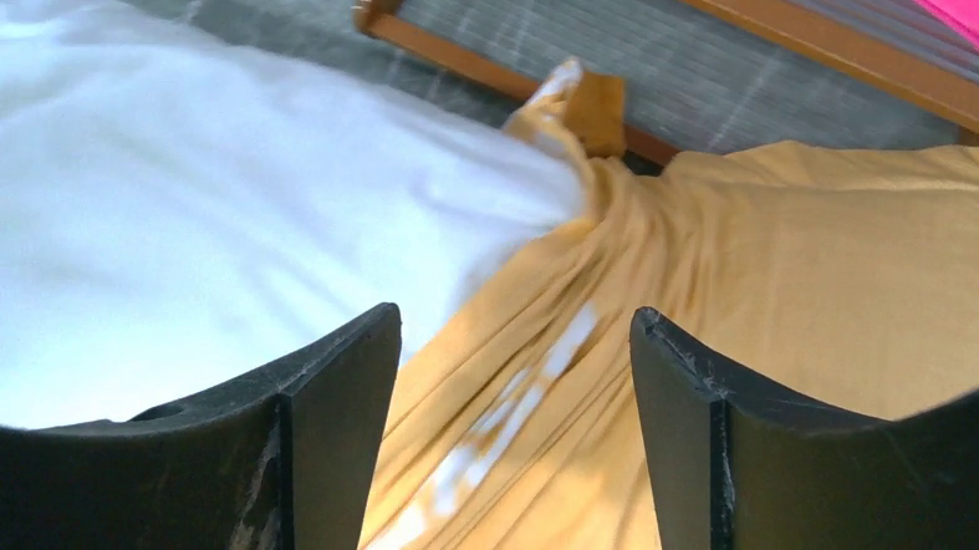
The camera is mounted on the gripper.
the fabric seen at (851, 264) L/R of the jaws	right
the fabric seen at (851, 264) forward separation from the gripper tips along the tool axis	7.4 cm
